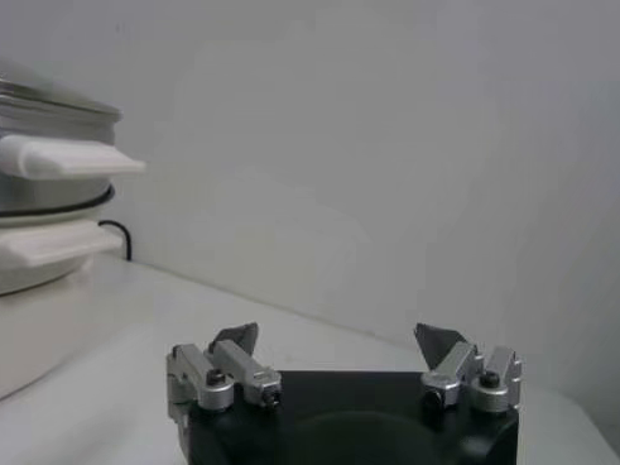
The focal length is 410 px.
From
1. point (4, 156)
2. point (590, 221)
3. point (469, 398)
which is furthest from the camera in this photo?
point (590, 221)

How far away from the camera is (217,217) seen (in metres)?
0.595

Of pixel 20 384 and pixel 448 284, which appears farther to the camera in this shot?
pixel 448 284

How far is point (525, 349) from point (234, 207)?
431 millimetres

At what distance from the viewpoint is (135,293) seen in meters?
0.538

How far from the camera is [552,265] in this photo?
49.6cm

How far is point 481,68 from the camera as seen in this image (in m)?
0.479

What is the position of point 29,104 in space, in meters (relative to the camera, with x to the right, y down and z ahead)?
(-0.173, -0.079, 0.257)

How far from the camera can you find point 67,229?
0.297 metres

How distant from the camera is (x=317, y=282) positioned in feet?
1.886

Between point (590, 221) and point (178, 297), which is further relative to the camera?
point (178, 297)

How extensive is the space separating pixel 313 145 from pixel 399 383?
419mm

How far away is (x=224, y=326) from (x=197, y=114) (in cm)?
29.1

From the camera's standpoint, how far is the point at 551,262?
49.5cm

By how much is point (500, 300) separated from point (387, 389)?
421mm

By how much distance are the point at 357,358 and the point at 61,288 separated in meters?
0.325

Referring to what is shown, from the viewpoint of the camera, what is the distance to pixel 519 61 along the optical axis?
0.468 m

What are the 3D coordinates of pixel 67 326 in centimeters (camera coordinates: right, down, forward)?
(-20.5, 8.0, 35.1)

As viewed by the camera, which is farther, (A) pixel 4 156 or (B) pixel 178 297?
(B) pixel 178 297

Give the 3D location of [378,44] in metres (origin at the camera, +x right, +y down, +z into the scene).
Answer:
(0.084, -0.229, 0.503)

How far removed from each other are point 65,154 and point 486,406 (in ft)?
0.868

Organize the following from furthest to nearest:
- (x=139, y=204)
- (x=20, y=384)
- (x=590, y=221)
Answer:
(x=139, y=204), (x=590, y=221), (x=20, y=384)

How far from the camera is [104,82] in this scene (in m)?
0.604
